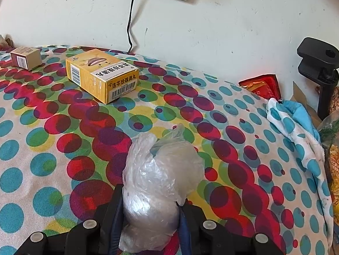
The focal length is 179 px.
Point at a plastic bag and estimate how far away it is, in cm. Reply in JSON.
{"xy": [158, 195], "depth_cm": 9.6}
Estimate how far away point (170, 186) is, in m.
0.095
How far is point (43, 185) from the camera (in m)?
0.120
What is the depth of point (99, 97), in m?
0.187
